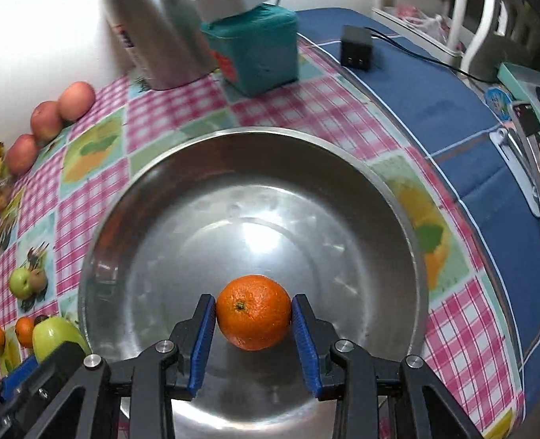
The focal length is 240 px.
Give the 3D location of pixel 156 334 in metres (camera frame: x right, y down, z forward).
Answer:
(-0.082, 0.084, 0.150)

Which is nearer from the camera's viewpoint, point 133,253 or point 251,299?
point 251,299

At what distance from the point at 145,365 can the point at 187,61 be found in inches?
12.40

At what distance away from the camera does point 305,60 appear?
10.30 inches

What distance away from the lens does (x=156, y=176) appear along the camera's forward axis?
17.5cm

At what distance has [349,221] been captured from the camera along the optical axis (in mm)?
162

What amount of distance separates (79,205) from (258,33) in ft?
0.847

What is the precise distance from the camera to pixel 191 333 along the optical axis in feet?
0.266

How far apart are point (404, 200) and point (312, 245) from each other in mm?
84

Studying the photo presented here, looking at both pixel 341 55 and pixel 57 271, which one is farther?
pixel 341 55

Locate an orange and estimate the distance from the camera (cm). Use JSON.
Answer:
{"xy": [253, 311], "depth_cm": 10.6}

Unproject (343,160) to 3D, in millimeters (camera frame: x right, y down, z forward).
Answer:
(49, -39, 152)

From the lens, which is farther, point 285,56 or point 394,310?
point 285,56

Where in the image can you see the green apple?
(53, 334)

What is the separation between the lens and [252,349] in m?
0.111

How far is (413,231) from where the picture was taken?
5.00 inches

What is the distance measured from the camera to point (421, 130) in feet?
0.644

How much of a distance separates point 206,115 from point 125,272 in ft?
0.567

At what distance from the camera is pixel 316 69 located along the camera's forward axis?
249mm
